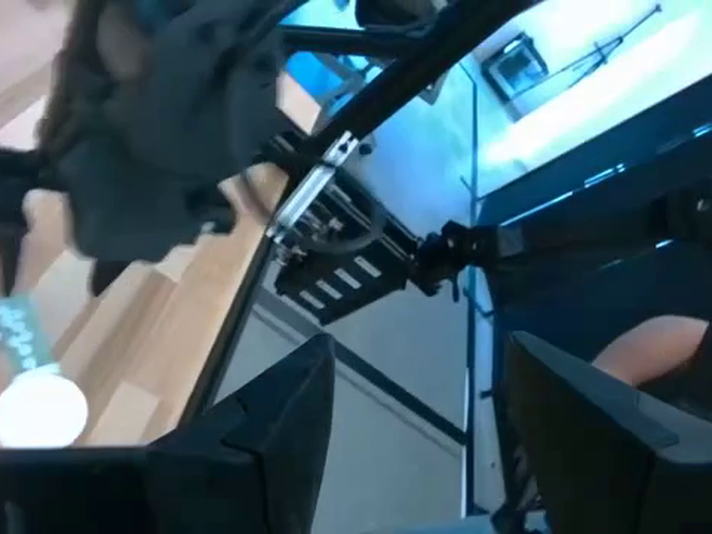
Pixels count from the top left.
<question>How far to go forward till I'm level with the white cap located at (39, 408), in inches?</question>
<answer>4.8</answer>
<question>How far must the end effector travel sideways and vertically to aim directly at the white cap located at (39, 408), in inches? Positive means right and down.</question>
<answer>-7.7, 4.1</answer>
